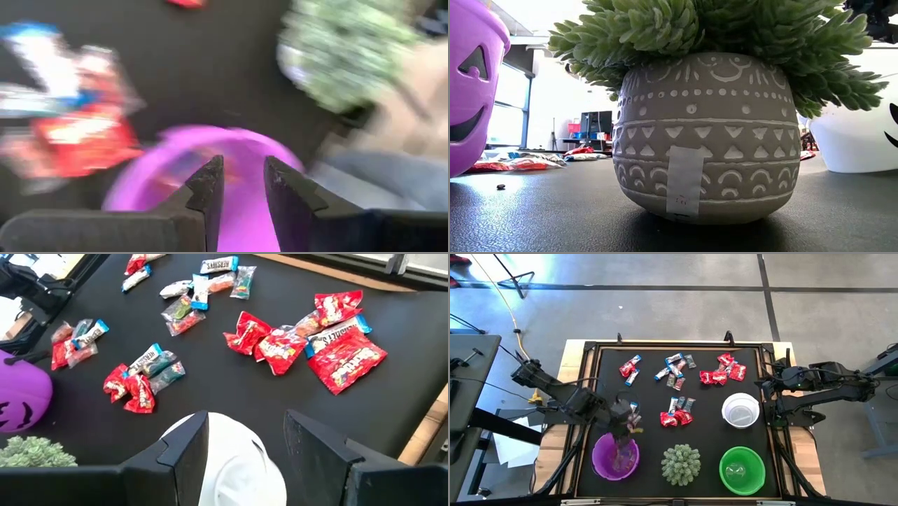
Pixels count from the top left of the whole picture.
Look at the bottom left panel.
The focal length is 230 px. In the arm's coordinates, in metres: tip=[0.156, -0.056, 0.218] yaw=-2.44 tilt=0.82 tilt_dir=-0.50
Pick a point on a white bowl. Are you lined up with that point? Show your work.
White bowl: pixel (238, 464)
Where the gripper would land if lowered straight down: (296, 452)
Error right in the picture ≈ -0.082 m
Error up in the picture ≈ -0.015 m
Picture right, in the arm's axes = (cos(yaw), sin(yaw)) = (cos(-2.44), sin(-2.44)) = (-0.764, -0.645)
Picture up, in the arm's axes = (-sin(yaw), cos(yaw)) = (0.645, -0.764)
Move = error right · picture right + error up · picture up = -0.082 · (-0.764, -0.645) + (-0.015) · (0.645, -0.764) = (0.053, 0.064) m
New position = tip + move = (0.156, -0.056) + (0.053, 0.064) = (0.209, 0.008) m
Distance to move = √(0.053² + 0.064²) = 0.083 m
Lined up (within 0.02 m)? 0.083 ≥ 0.02, so no
